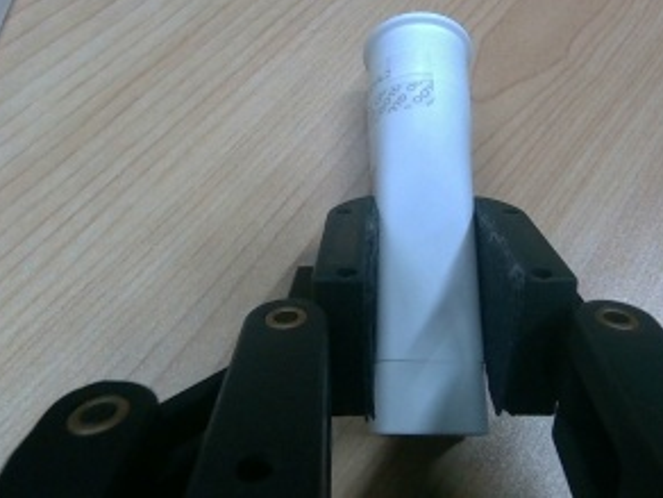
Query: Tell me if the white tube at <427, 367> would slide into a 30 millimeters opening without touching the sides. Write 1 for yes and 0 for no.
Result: 1
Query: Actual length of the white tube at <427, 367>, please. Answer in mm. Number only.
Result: 79
